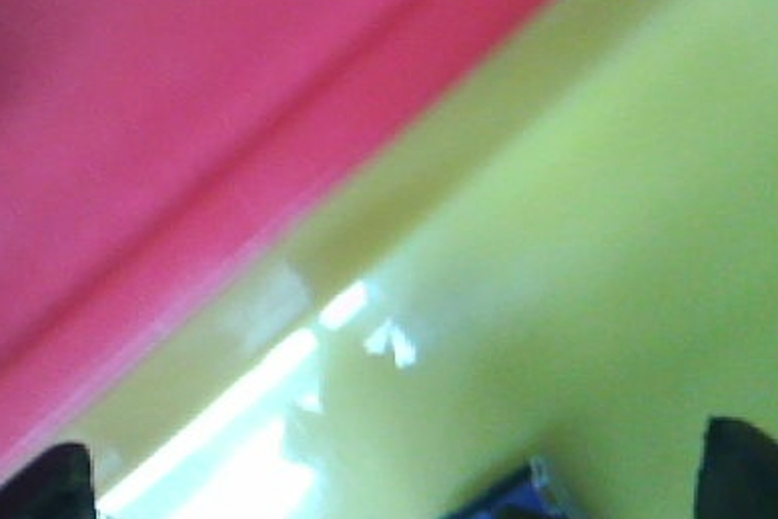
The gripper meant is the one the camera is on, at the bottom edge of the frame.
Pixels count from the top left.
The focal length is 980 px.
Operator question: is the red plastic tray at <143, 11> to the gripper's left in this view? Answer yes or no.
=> yes
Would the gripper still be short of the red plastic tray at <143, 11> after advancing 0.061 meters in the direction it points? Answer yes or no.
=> yes
